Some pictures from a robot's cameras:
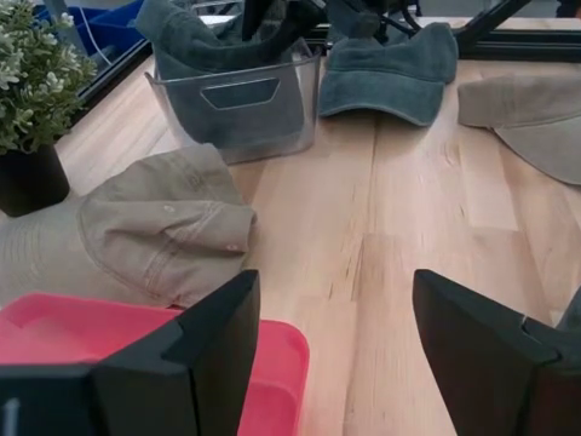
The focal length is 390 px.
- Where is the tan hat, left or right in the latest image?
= right
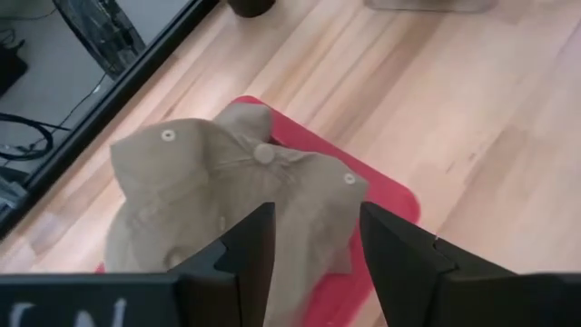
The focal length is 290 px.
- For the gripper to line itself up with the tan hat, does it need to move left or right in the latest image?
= left
